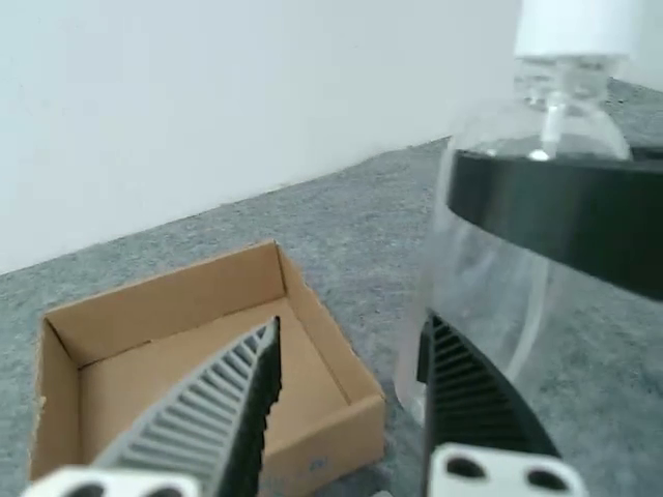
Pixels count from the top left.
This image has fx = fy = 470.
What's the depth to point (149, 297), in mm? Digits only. 328
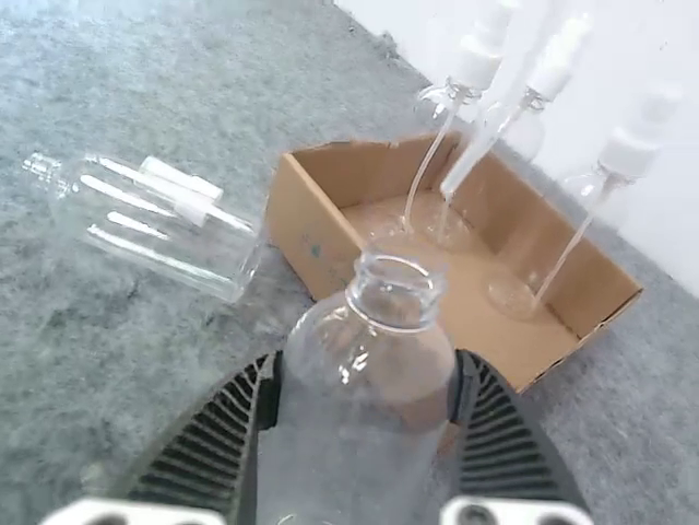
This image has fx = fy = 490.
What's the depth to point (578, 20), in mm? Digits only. 252
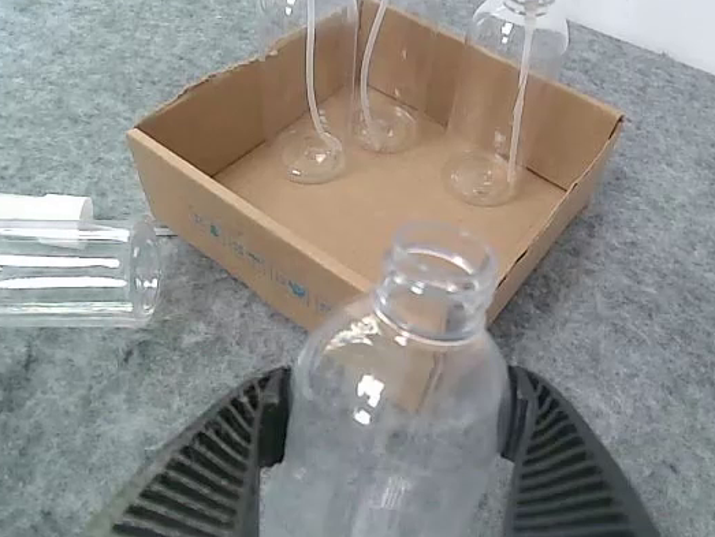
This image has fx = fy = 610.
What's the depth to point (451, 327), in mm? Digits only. 119
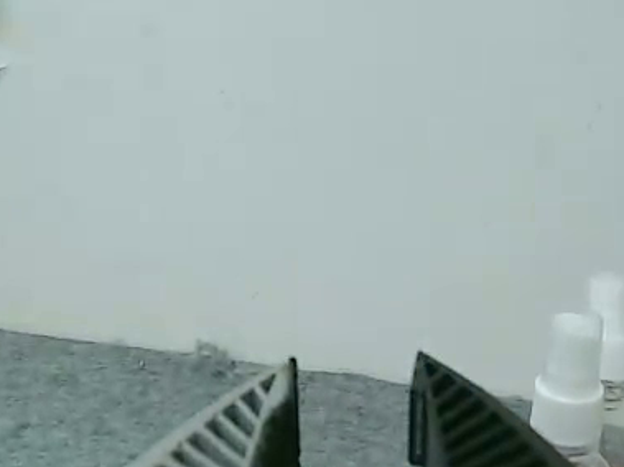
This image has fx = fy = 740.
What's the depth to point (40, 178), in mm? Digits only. 534
